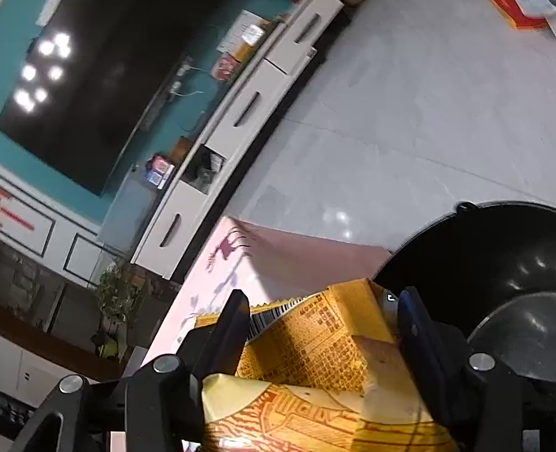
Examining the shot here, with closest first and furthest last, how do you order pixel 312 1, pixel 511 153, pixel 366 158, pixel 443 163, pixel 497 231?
pixel 497 231 → pixel 511 153 → pixel 443 163 → pixel 366 158 → pixel 312 1

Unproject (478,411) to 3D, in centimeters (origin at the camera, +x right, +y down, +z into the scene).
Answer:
(4.1, 4.1, 5.8)

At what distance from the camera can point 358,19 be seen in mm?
1870

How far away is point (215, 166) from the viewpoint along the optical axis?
2.051 meters

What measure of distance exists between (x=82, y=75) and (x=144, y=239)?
1.113 m

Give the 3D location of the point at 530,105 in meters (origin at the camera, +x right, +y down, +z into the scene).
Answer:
(0.609, -0.294, 0.641)

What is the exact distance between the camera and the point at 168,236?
2048 mm

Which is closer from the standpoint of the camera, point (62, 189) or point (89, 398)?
point (89, 398)

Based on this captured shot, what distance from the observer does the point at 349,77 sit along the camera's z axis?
1.560 metres

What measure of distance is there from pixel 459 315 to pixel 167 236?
6.371 feet

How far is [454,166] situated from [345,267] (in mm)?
406

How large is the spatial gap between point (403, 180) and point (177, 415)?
97.2 cm

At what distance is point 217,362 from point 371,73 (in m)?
1.555

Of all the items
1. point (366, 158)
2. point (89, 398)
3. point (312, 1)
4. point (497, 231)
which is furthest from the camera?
point (312, 1)

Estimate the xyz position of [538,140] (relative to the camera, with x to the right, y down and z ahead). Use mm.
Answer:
(575, -189, 594)

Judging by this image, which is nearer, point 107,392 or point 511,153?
point 107,392

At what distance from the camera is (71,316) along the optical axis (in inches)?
120.54

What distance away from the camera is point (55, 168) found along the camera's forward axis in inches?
75.95

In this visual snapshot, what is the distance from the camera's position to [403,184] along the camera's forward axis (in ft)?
3.072

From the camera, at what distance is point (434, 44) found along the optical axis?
109.0 cm

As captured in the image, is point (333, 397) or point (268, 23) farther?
point (268, 23)

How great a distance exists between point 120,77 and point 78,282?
1.487 metres

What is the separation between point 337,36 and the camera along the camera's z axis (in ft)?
6.451
